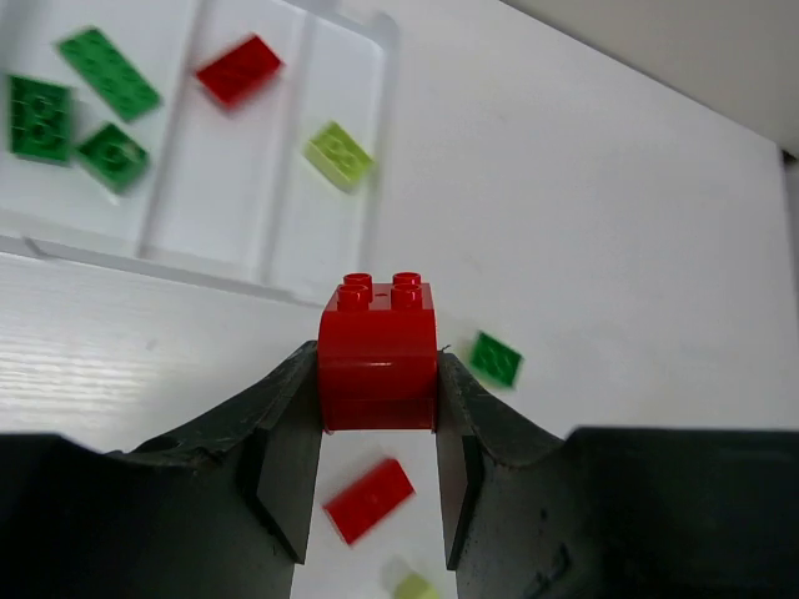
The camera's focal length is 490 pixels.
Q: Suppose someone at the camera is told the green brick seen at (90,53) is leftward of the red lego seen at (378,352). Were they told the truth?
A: Yes.
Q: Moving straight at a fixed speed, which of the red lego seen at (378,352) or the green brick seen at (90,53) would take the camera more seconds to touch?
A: The green brick.
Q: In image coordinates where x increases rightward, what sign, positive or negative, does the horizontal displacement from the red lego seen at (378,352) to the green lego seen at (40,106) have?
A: Negative.
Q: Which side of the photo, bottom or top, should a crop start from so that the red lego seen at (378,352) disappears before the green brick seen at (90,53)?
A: Bottom.
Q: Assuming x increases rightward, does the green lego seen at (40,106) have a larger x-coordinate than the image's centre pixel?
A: No.
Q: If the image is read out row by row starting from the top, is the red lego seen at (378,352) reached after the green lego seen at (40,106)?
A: Yes.
